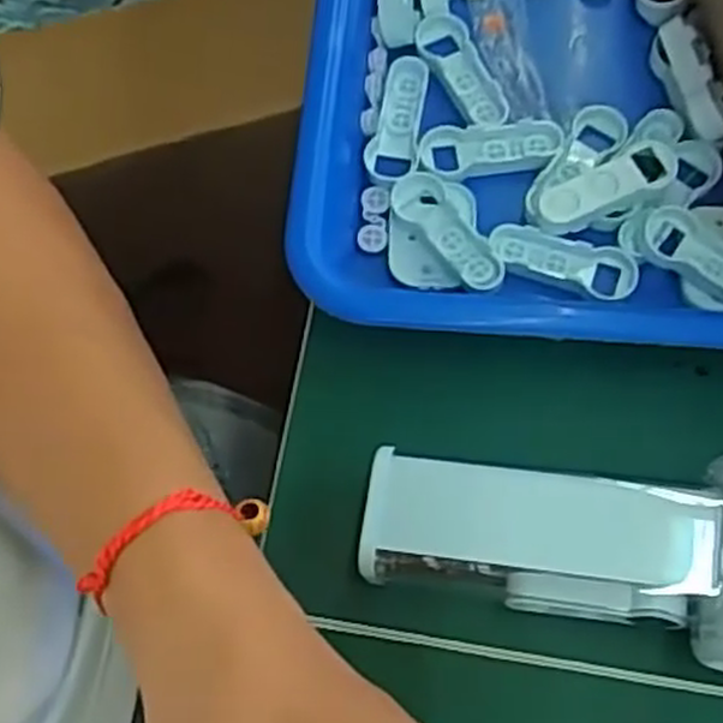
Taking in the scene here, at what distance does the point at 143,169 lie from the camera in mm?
543

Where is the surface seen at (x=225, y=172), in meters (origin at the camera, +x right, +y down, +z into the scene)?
(-0.079, -0.110, 0.546)

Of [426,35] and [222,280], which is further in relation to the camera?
[222,280]

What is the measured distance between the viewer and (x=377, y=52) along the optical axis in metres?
0.339

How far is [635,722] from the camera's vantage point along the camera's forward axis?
0.266m

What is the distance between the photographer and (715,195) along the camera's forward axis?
0.314 meters

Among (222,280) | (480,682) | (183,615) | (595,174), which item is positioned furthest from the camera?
(222,280)

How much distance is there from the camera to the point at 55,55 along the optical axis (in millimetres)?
637

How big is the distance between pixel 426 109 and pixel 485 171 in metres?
0.032

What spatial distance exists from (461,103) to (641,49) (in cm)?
7.3

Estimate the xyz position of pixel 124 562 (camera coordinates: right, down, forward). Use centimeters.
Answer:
(-5.7, 4.8, 22.2)

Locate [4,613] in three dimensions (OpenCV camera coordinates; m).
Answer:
(-0.107, 0.076, 0.279)

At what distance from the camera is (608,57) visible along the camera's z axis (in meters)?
0.345

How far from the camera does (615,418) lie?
0.311 metres

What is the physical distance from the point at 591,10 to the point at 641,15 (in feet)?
0.067

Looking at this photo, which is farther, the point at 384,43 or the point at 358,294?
the point at 384,43

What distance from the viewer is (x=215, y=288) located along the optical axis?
59.3 cm

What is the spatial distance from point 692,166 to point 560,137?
47 millimetres

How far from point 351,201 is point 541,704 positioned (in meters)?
0.177

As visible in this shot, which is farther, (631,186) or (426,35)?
(426,35)

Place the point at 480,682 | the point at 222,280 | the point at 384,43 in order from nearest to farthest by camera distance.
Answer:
the point at 480,682 < the point at 384,43 < the point at 222,280

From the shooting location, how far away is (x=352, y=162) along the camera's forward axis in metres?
0.326

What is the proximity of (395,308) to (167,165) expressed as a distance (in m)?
0.297
